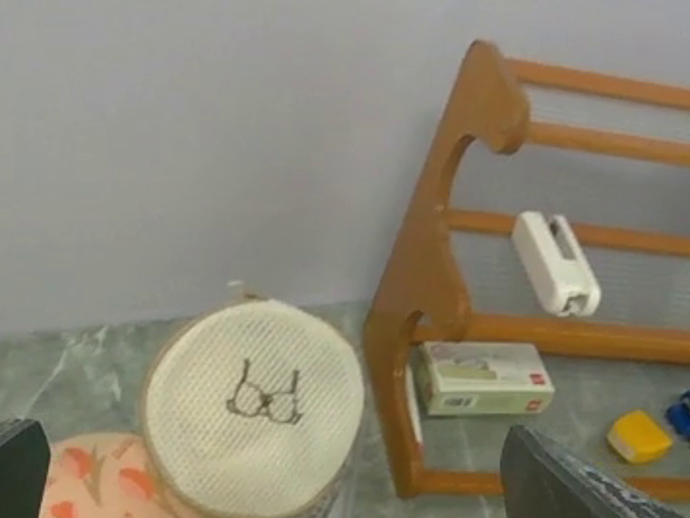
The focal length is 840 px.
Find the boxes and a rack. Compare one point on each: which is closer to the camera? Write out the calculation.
Boxes: at (479, 377), depth ≈ 71.8 cm
Rack: at (483, 92), depth ≈ 57.0 cm
Comparison: 57.0 < 71.8
Answer: rack
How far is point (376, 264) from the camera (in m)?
0.82
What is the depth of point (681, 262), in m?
0.73
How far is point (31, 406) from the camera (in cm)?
66.7
